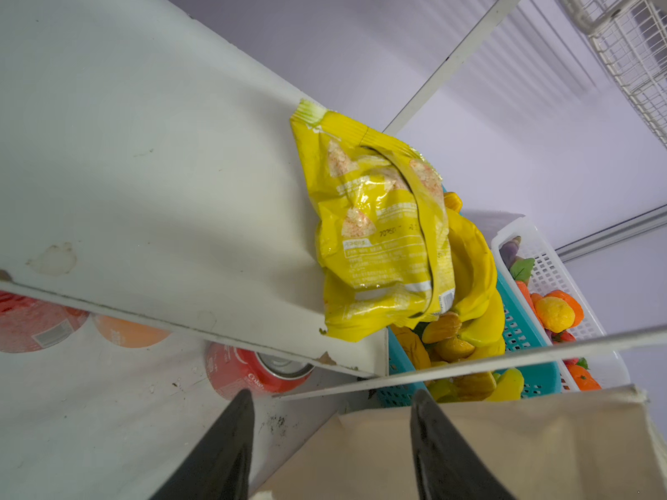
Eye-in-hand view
end effector to the teal basket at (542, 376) axial	21.4 cm.
fingertips to the small yellow snack packet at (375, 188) along approach axis	8.7 cm.
L/R of the teal basket w.r.t. gripper	Right.
the small yellow snack packet side-to-side offset from the jaws	2.3 cm right.
wrist frame vert delta from the gripper's centerline to the small yellow snack packet	4.6 cm up.
